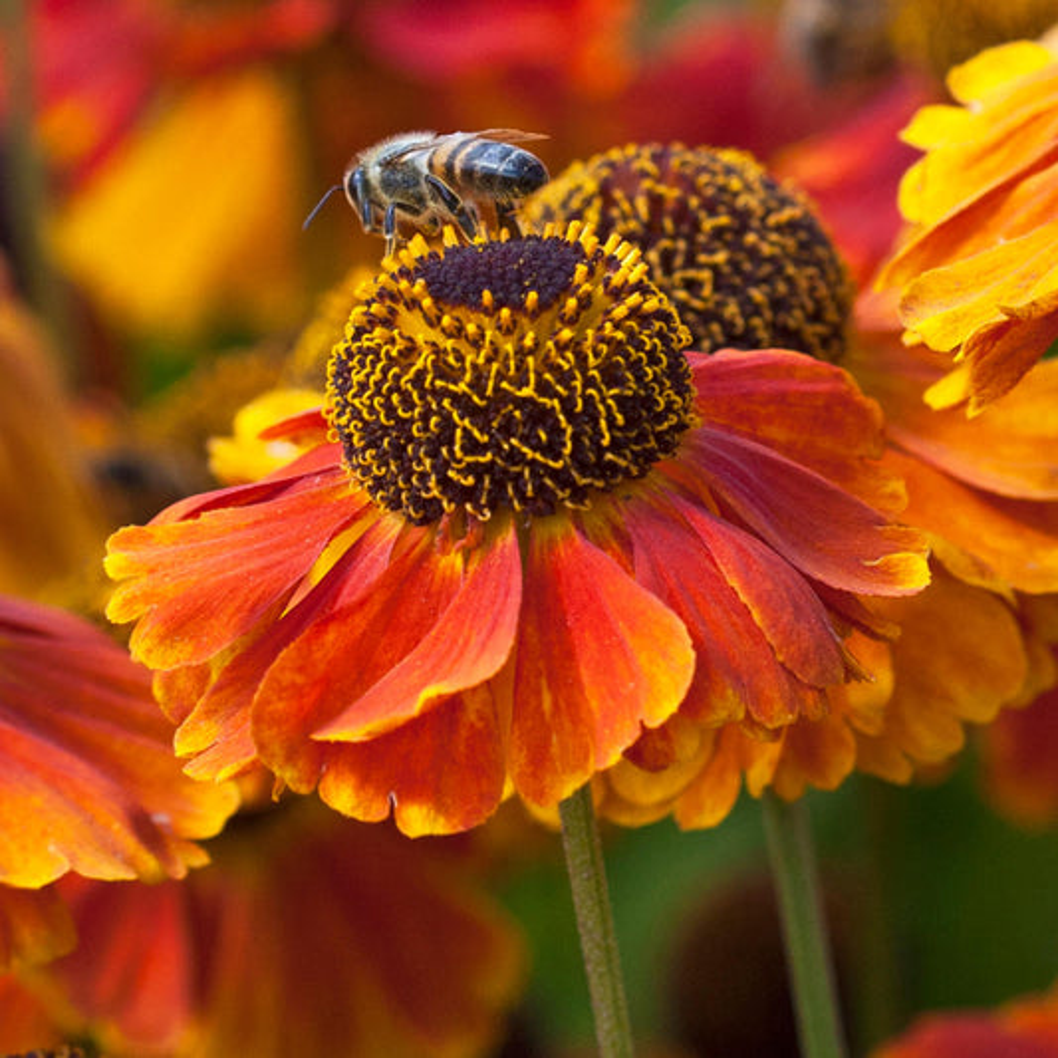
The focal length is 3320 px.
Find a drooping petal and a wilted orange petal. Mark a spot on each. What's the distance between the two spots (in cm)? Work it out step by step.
Drooping petal: at (399, 689), depth ≈ 17.4 cm
Wilted orange petal: at (586, 665), depth ≈ 17.6 cm
Difference across the image ≈ 1.0 cm
Depth difference = 17.6 − 17.4 = 0.2 cm
Straight-line distance = √(difference across the image² + depth difference²) = √(1.0² + 0.2²) = 1.0 cm
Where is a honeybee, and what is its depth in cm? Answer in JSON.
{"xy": [441, 183], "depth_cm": 19.9}
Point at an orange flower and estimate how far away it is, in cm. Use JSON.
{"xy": [519, 542], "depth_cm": 18.6}
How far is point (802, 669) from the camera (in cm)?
17.3
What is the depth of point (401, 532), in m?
0.189
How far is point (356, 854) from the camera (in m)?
0.273
